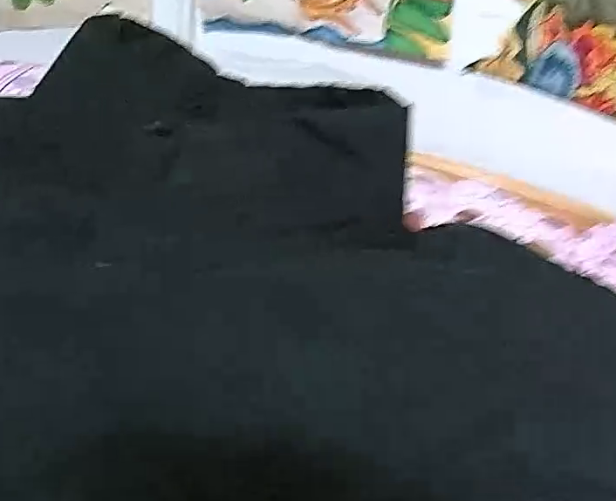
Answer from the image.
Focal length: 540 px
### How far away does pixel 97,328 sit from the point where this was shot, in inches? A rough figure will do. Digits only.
7

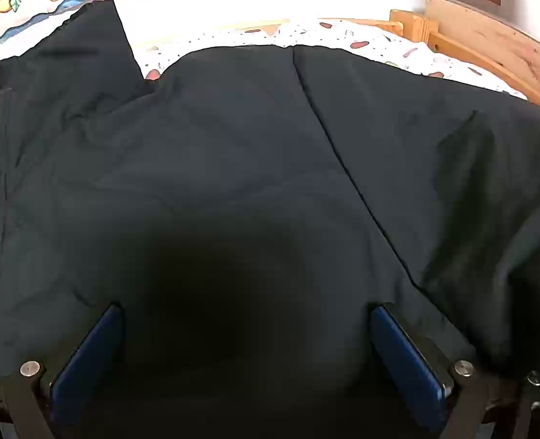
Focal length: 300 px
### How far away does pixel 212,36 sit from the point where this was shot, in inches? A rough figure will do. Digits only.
10

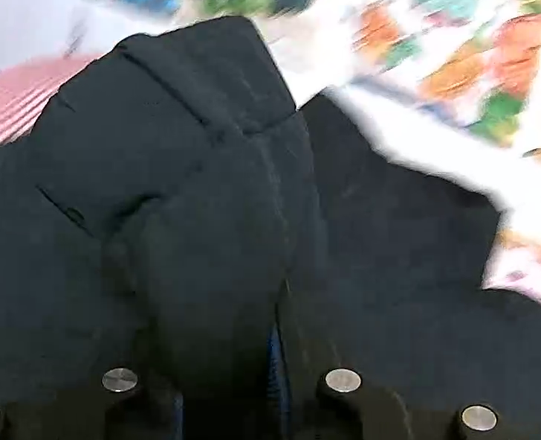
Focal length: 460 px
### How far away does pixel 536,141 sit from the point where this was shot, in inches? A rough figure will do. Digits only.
22

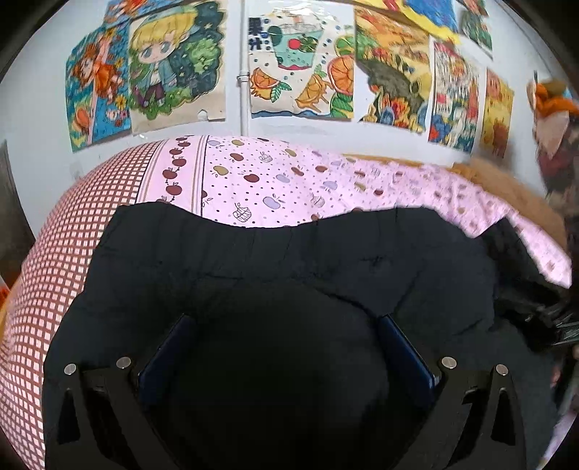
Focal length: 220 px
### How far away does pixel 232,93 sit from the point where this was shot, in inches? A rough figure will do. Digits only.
16

